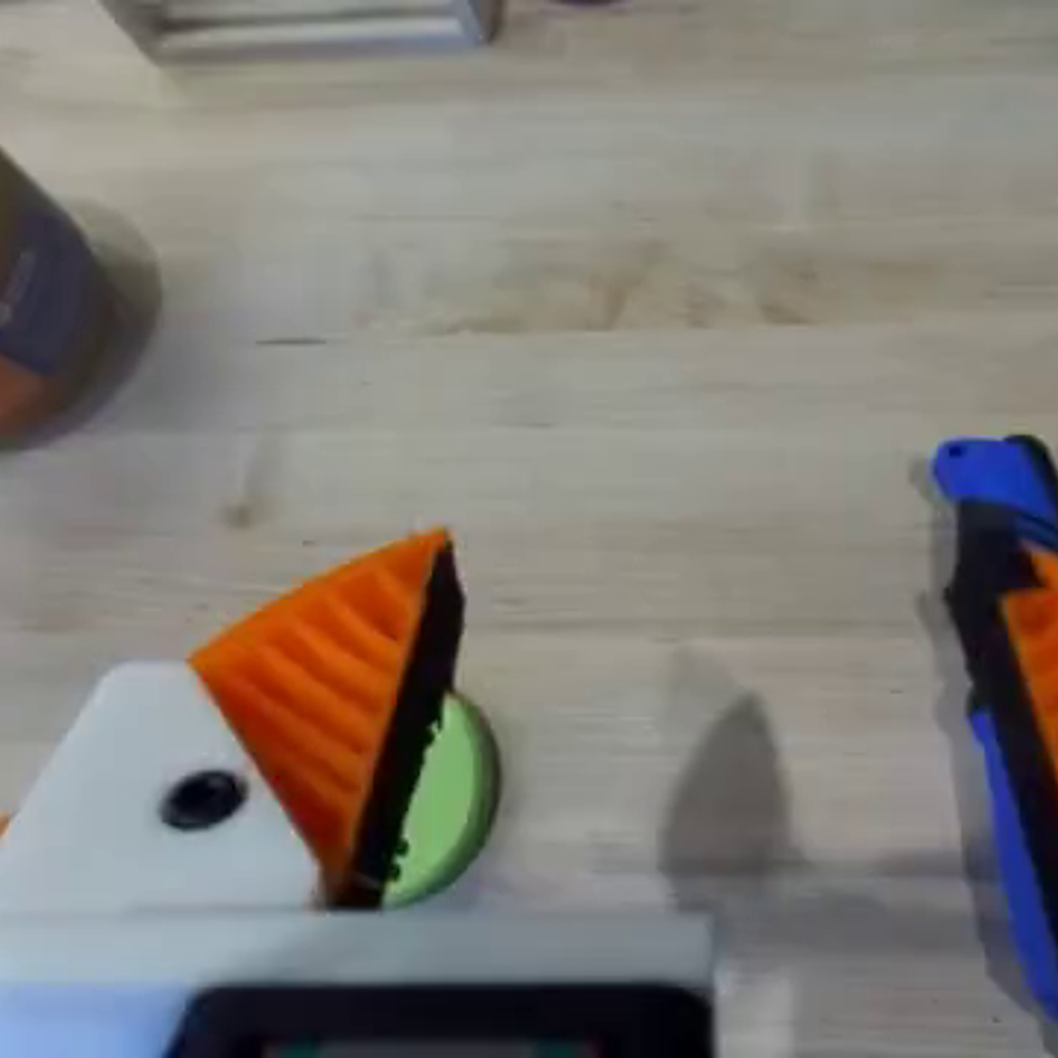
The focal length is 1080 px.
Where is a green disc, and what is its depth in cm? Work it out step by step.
Position in the image: (454, 797)
Opposite edges: (422, 897), (481, 721)
Apparent size = √((481 - 422)² + (897 - 721)²) = 186 px
True size ≈ 6.6 cm
Depth = focal length · true size / apparent size = 1080 · 6.6 / 186 = 38.3 cm
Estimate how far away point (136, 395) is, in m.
0.491
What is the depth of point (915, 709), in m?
0.404
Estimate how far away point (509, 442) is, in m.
0.460
